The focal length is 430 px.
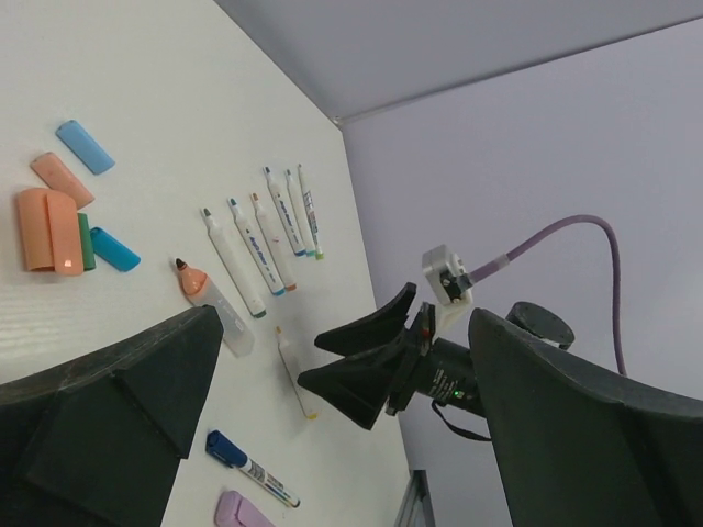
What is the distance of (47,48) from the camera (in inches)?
9.38

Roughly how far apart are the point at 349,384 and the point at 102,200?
9.47 inches

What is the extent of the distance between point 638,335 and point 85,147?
85.1 cm

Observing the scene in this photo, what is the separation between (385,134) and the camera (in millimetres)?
900

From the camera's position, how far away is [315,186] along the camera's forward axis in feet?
2.089

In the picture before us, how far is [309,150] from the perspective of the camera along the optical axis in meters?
0.642

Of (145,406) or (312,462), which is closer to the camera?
(145,406)

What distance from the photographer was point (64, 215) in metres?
0.208

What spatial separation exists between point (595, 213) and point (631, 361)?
0.891 feet

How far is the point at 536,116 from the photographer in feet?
2.656

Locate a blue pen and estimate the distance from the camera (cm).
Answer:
[255, 470], 33.7 cm

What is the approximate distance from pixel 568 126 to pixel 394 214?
0.363 metres

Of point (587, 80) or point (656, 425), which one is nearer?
point (656, 425)

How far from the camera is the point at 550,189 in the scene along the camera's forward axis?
800 millimetres

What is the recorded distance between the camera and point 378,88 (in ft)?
2.693

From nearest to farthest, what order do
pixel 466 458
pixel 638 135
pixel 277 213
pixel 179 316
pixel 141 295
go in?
pixel 179 316, pixel 141 295, pixel 277 213, pixel 638 135, pixel 466 458

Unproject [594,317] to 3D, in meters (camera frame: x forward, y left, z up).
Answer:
(0.774, -0.433, -0.091)

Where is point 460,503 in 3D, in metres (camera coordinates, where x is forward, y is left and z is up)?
(0.850, -0.209, -0.470)
